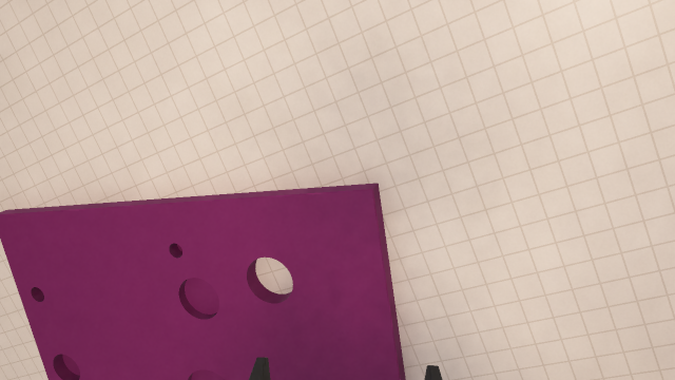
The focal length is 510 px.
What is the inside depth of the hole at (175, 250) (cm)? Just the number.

0.7

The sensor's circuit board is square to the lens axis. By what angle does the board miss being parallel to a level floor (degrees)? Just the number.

25

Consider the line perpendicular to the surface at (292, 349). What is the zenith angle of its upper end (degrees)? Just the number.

0

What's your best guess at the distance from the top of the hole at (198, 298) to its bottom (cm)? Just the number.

0.5

